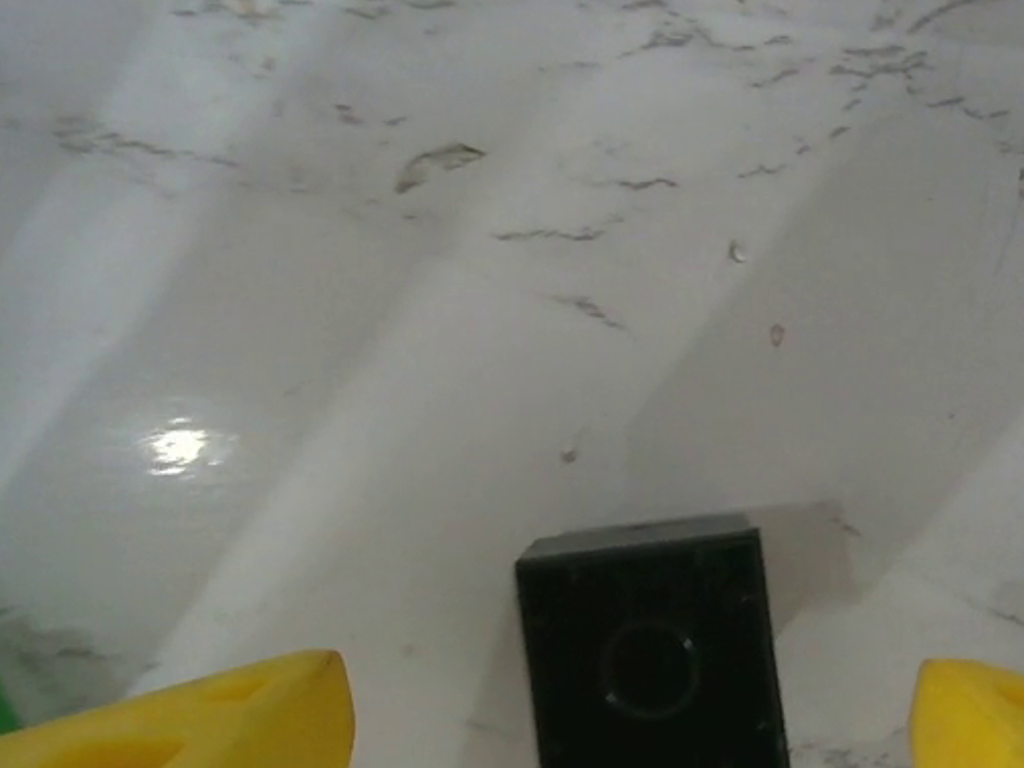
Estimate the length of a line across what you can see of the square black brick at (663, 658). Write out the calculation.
Actual size ≈ 3.1 cm
Opposite edges: (532, 675), (773, 645)
Size in pixels = √((773 - 532)² + (675 - 645)²) = 243 px
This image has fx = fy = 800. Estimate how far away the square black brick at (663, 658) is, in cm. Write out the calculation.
Depth = focal length × actual size / size in pixels = 800 × 3.1 / 243 = 10.2 cm
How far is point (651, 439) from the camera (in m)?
0.123
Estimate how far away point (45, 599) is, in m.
0.127
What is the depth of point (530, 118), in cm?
12.4
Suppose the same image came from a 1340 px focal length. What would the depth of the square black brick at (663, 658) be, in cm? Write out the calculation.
Depth = focal length × actual size / size in pixels = 1340 × 3.1 / 243 = 17.1 cm
